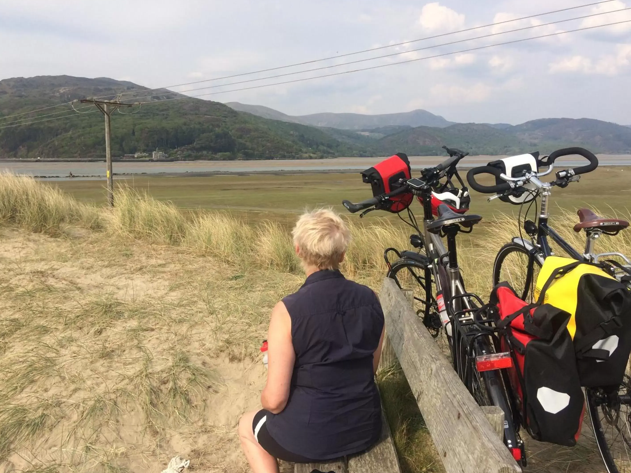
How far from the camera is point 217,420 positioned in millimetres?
3266

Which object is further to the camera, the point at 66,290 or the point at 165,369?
the point at 66,290

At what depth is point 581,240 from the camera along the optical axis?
6.37m

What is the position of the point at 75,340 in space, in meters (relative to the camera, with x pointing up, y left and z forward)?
(-0.87, 2.01, 3.91)

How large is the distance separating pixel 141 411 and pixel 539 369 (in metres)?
2.52

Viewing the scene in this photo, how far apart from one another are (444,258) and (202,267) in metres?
4.30

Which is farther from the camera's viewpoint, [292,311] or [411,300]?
[411,300]

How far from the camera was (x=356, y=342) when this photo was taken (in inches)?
80.1

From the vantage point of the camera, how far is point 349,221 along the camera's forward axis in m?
10.6

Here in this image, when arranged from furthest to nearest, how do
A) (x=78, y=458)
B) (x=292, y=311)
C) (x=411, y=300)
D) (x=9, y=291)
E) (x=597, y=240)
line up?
(x=597, y=240)
(x=9, y=291)
(x=411, y=300)
(x=78, y=458)
(x=292, y=311)

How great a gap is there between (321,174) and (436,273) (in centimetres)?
4280

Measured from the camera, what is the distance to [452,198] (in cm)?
300

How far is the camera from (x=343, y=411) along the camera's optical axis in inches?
81.3

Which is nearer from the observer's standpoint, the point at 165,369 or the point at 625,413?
the point at 625,413

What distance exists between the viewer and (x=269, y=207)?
59.3 feet

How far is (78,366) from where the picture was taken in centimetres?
352

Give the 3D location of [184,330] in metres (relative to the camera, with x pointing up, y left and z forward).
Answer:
(-0.85, 1.19, 4.24)

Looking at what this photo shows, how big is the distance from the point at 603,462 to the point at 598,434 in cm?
34

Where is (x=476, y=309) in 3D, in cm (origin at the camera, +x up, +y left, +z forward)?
(-37, -82, 241)

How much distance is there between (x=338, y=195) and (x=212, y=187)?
10.8 m

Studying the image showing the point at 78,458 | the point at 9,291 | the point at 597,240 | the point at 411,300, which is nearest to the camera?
the point at 78,458

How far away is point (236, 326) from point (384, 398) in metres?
1.71

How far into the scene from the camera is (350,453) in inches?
82.9
